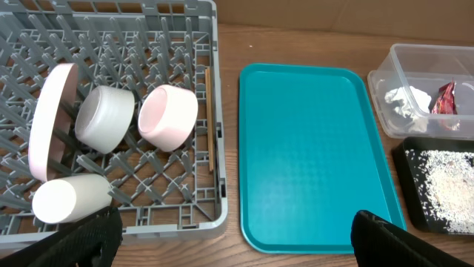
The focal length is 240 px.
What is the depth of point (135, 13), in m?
0.548
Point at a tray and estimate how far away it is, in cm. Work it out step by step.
Pixel: (315, 173)
Opposite edges: (239, 159), (385, 157)
Span in pixels = √((385 − 239)² + (159 − 157)²) = 146 px
Real span ≈ 30.1 cm
Distance = focal length × real span ÷ span in pixels = 240 × 30.1 ÷ 146 = 49.5 cm
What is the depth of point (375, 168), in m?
0.493
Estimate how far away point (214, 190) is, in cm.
42.2
